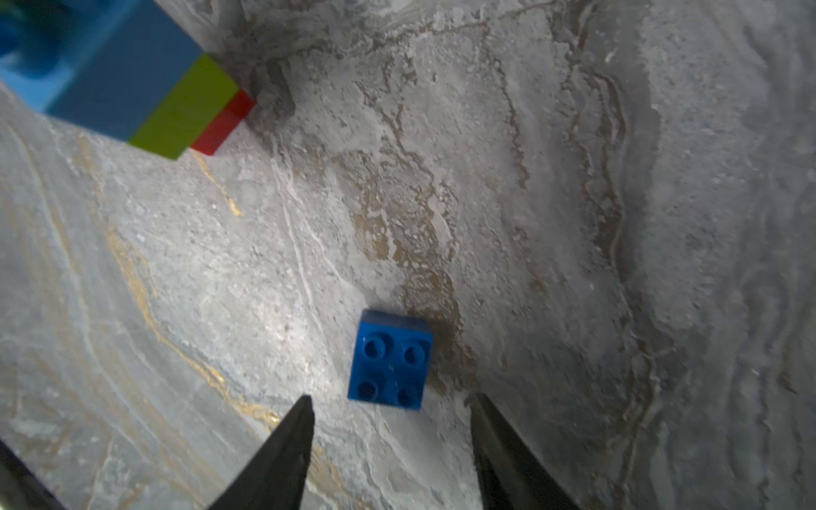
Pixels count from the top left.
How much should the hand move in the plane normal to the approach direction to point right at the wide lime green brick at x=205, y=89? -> You'd move 58 mm to the left and 90 mm up.
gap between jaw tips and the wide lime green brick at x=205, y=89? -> The gap is 112 mm.
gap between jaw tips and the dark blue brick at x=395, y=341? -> The gap is 29 mm.
